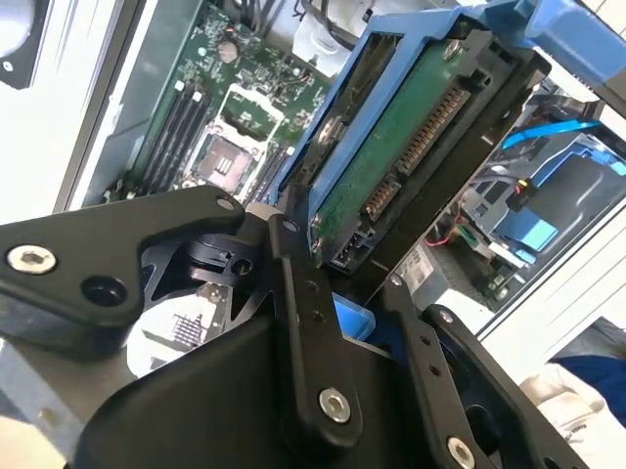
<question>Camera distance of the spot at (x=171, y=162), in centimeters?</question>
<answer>47.5cm</answer>
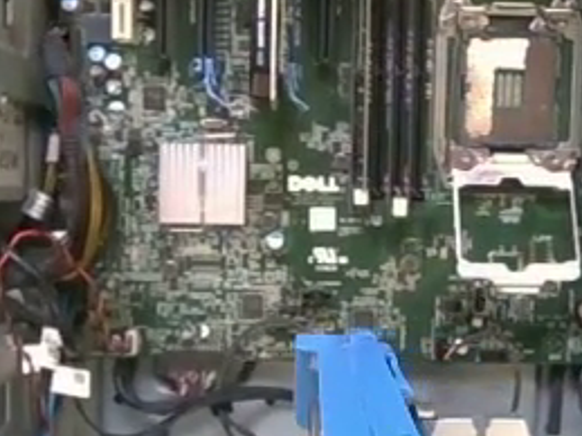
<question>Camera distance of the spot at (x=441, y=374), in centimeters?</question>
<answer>49.2cm</answer>
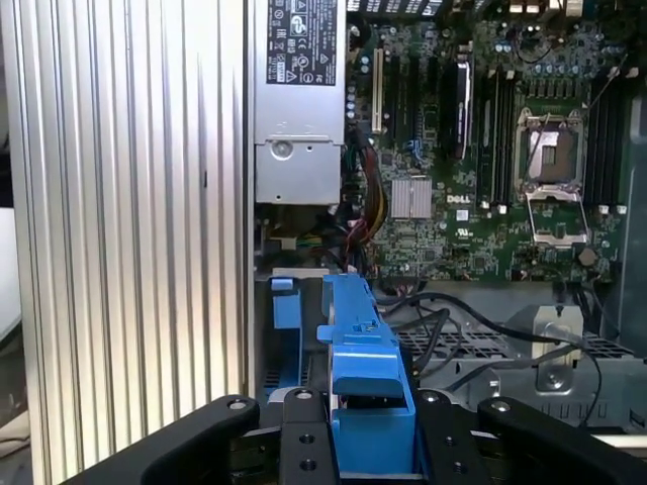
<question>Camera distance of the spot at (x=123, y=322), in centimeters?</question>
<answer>49.6cm</answer>
